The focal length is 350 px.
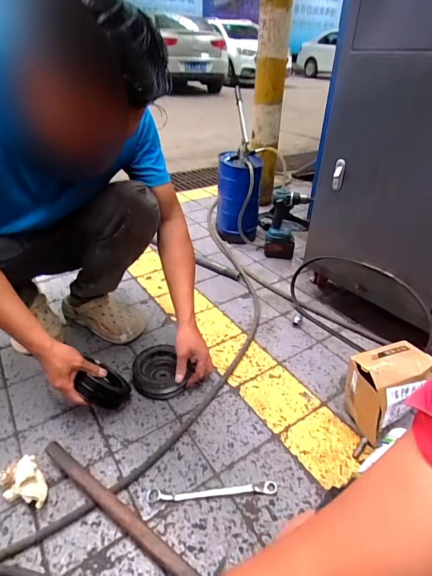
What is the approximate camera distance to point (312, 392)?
85.4 centimetres

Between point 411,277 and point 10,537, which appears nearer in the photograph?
point 10,537

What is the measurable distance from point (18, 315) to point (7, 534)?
1.228 feet

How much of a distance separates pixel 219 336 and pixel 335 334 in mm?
346

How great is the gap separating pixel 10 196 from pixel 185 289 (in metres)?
0.41

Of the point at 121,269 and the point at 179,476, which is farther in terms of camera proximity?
the point at 121,269

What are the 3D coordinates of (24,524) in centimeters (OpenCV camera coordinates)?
(-33.5, 41.2, 60.2)

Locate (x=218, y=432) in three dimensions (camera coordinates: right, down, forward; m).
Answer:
(0.005, 0.317, 0.756)

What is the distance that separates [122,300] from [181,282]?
0.40 metres

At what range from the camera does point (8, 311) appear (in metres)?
0.65

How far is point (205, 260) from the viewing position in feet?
4.51

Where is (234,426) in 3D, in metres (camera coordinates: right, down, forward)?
(0.040, 0.308, 0.771)

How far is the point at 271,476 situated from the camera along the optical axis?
68.0cm

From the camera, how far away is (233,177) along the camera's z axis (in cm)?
141.0

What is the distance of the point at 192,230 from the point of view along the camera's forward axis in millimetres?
1662

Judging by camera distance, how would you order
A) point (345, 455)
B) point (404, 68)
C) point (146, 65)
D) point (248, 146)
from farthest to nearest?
1. point (248, 146)
2. point (404, 68)
3. point (345, 455)
4. point (146, 65)

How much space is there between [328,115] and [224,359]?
2.288 ft

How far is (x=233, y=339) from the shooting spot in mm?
1009

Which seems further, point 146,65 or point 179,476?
point 179,476

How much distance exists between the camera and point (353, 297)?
1173 mm

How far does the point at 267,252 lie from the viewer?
1434 mm

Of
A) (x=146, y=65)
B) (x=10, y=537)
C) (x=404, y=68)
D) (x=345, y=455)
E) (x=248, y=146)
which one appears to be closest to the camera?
(x=146, y=65)

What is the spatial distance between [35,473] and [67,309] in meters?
0.53
